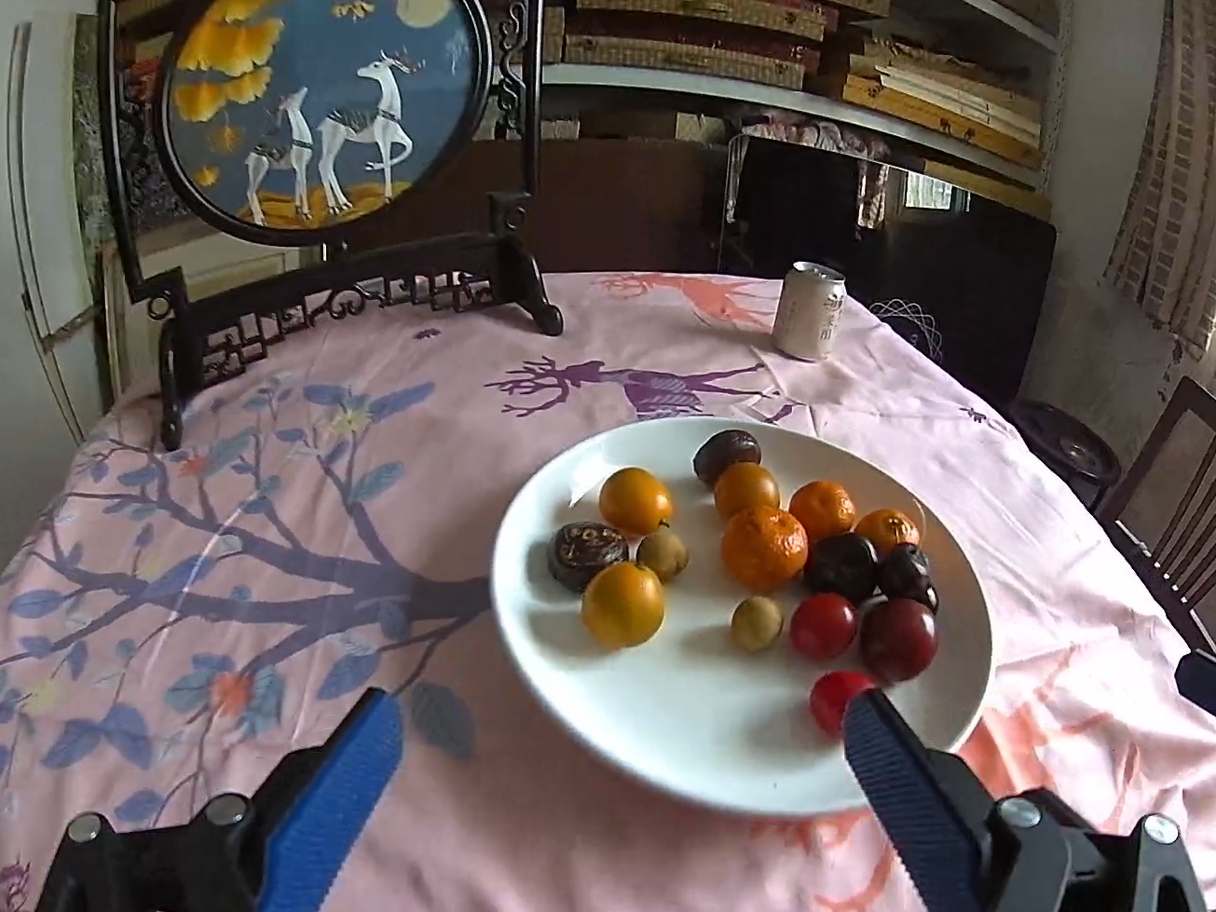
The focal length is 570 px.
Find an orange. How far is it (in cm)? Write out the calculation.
Pixel: (762, 548)
Edges: (733, 516), (793, 576)
Size in the image = √((793 − 733)² + (576 − 516)²) = 85 px
True size ≈ 4.3 cm
Depth = focal length × true size ÷ size in the image = 570 × 4.3 ÷ 85 = 28.8 cm
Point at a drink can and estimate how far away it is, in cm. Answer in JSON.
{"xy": [809, 307], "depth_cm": 49.8}
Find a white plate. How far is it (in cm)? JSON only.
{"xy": [705, 720], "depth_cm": 23.5}
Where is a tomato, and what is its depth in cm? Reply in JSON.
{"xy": [825, 623], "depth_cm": 25.0}
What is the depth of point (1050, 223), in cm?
109.1
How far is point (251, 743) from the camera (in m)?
0.205
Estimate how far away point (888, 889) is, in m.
0.183
